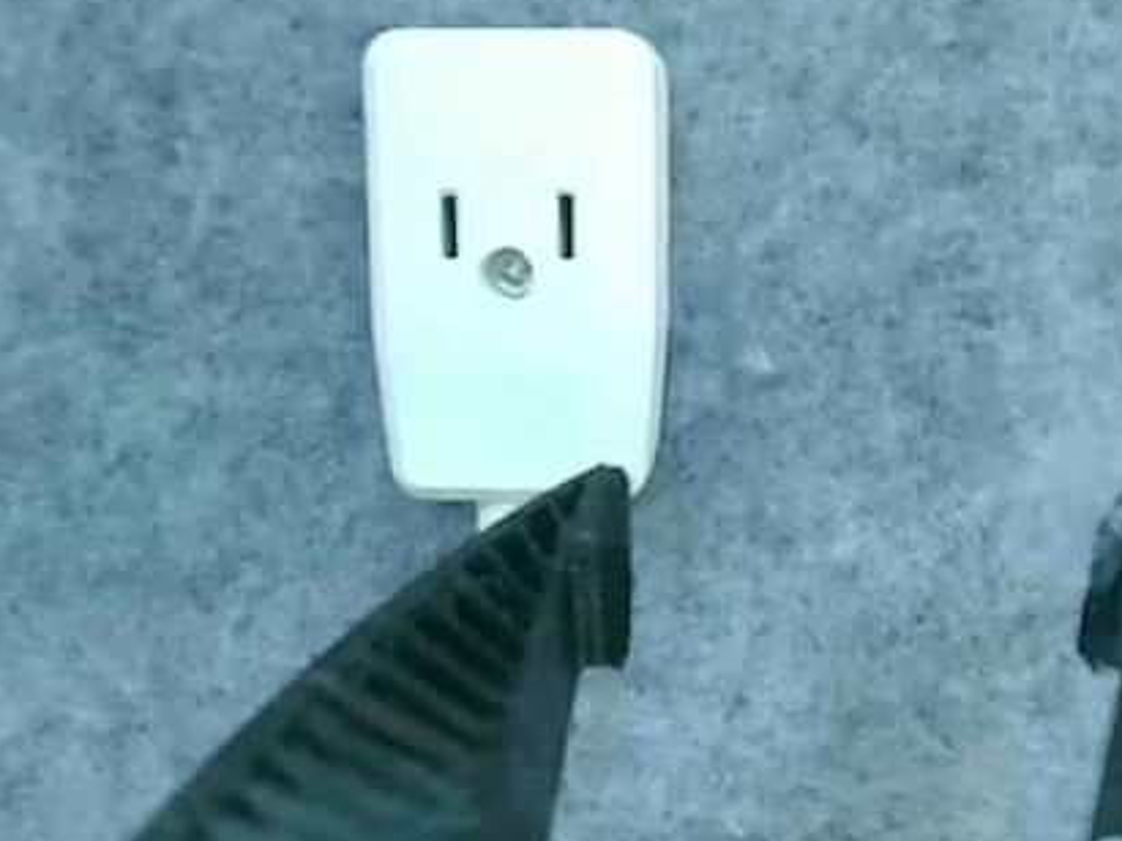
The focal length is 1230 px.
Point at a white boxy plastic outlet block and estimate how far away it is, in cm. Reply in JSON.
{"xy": [520, 137], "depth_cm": 12.3}
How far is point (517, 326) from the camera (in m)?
0.126
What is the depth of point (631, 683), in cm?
14.9
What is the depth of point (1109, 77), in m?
0.139
